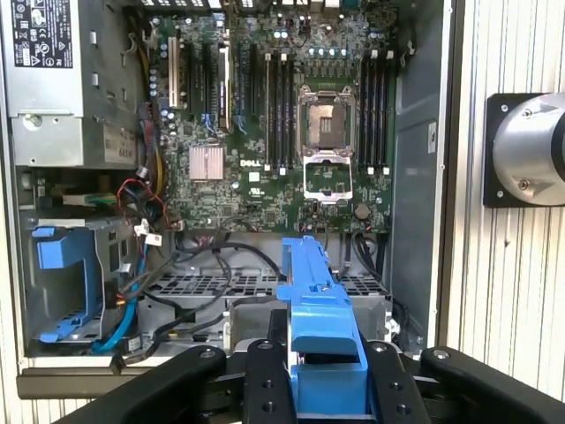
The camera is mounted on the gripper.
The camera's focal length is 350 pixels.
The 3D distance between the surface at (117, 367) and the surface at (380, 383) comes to 29 cm.
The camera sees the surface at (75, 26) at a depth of 31 cm.
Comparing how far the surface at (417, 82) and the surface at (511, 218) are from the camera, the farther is the surface at (511, 218).
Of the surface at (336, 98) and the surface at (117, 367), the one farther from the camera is the surface at (336, 98).
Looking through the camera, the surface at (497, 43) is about 49 cm away.
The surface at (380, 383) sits 9 cm from the camera.
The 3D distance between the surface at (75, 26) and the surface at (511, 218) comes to 59 cm.
